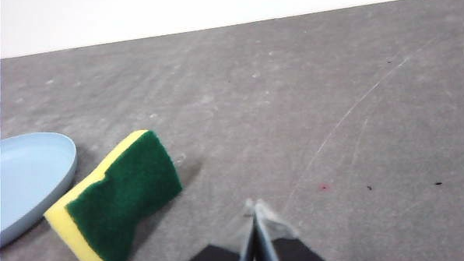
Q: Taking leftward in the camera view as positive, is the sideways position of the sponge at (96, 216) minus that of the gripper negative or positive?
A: Positive.
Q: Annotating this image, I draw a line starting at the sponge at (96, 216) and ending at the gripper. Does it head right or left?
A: Right.
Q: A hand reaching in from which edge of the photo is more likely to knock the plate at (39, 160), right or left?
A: Left.
